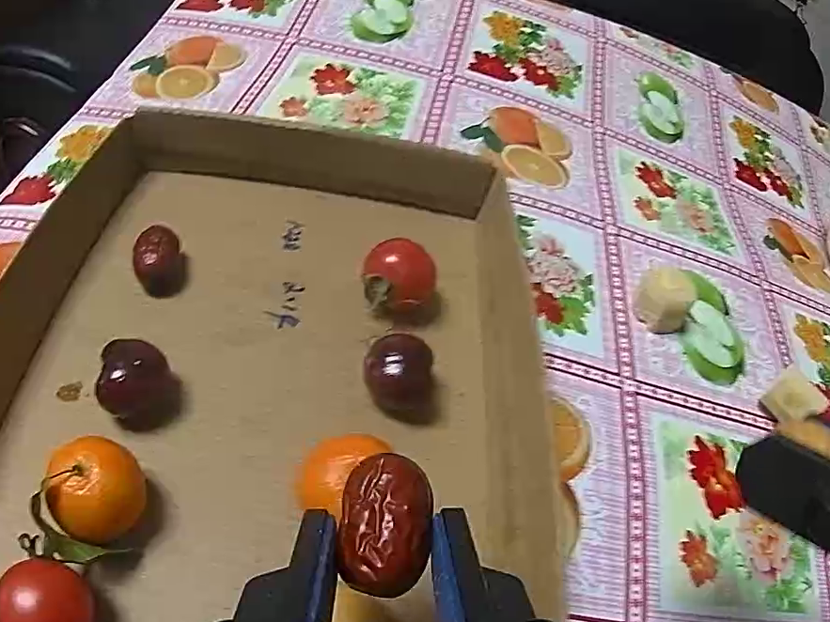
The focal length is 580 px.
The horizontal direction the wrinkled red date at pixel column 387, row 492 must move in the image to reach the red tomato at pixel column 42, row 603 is left.
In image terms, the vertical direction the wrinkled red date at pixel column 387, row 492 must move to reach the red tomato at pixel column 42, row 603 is down.
